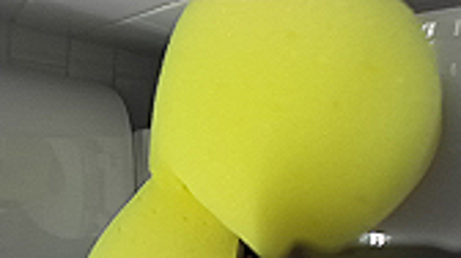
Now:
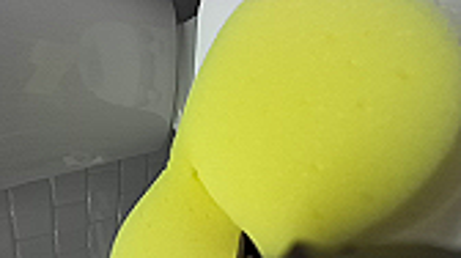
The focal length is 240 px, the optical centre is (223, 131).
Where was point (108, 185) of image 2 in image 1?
out of view
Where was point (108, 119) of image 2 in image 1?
out of view
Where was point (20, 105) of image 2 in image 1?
out of view
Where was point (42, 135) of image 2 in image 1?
out of view
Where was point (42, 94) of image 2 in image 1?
out of view
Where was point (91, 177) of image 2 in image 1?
out of view
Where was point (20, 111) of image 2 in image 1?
out of view
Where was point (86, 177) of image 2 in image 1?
out of view
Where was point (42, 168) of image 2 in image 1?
out of view
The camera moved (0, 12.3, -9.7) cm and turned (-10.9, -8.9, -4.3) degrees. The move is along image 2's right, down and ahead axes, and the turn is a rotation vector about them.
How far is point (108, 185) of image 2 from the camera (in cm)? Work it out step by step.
Match in image 1: out of view, so can't triangulate
Estimated depth ≈ 66.1 cm
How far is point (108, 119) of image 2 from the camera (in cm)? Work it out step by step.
Match in image 1: out of view, so can't triangulate
Estimated depth ≈ 42.8 cm
